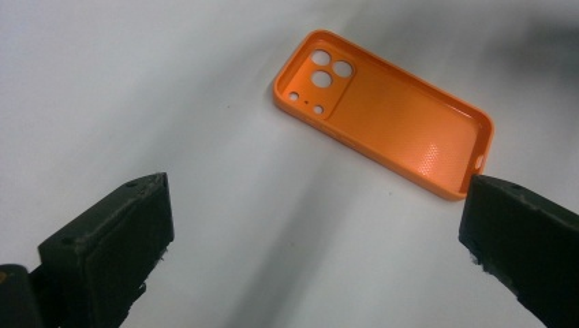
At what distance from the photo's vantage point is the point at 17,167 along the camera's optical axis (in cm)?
18.0

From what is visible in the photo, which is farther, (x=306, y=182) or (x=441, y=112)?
(x=441, y=112)

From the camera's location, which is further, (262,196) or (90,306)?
(262,196)

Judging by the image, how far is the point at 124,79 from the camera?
21.0 centimetres

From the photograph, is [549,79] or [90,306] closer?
[90,306]

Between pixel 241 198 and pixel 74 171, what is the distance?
0.105m

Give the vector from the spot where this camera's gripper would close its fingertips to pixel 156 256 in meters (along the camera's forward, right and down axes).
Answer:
(-0.034, -0.046, 0.018)

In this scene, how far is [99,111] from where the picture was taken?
0.199 m

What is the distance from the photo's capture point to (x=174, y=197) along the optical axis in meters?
0.183

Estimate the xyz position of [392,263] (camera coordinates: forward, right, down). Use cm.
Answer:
(18.0, 6.4, 6.1)

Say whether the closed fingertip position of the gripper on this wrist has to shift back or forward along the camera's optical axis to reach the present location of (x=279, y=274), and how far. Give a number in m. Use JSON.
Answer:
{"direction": "forward", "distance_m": 0.059}

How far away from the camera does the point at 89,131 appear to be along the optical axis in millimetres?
193

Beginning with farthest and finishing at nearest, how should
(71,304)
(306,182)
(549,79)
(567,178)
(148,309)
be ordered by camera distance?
(549,79) > (567,178) > (306,182) > (148,309) > (71,304)

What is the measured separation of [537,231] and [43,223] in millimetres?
224

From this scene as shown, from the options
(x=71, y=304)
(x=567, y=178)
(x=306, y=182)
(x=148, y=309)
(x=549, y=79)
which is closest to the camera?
(x=71, y=304)

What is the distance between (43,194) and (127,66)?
102 mm

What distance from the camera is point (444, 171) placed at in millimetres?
205

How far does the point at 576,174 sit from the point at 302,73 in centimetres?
21.7

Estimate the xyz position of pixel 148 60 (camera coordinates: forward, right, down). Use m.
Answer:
(0.218, -0.104, -0.076)

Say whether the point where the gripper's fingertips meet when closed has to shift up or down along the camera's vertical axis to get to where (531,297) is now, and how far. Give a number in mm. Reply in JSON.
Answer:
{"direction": "down", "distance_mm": 25}

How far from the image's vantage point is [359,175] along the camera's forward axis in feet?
0.655

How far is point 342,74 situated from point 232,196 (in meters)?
0.124

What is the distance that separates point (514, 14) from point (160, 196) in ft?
1.150

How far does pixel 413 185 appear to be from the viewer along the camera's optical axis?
20.1 centimetres

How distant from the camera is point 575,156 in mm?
223

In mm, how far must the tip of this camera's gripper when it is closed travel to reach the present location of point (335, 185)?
86

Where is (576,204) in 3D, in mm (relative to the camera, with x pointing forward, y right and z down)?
(207, 204, 29)
